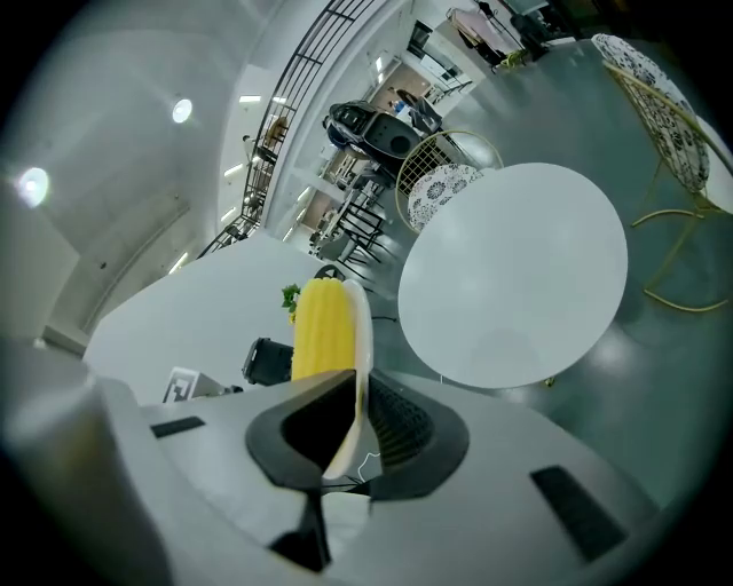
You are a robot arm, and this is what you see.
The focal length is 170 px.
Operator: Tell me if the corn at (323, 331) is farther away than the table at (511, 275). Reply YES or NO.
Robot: NO
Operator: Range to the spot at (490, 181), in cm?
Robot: Roughly 33.9 cm.
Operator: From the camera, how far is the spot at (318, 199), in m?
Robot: Maybe 4.905 m.
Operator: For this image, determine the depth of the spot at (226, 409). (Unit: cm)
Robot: Maybe 4.9 cm.
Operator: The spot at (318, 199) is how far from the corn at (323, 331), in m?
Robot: It's about 5.692 m.
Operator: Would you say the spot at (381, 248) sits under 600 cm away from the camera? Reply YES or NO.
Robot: YES
